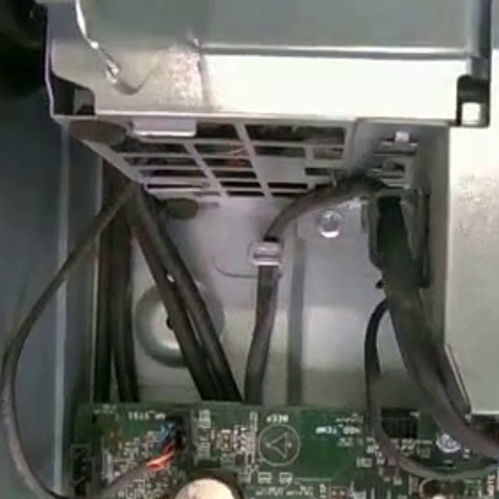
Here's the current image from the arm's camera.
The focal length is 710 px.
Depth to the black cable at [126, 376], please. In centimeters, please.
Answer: The range from the camera to the black cable at [126, 376] is 21.8 centimeters.
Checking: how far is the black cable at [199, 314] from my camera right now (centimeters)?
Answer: From where the picture was taken, the black cable at [199, 314] is about 21.5 centimeters away.
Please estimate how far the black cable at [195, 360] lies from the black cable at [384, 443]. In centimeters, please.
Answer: A straight line from the black cable at [195, 360] to the black cable at [384, 443] would be 6.3 centimeters long.
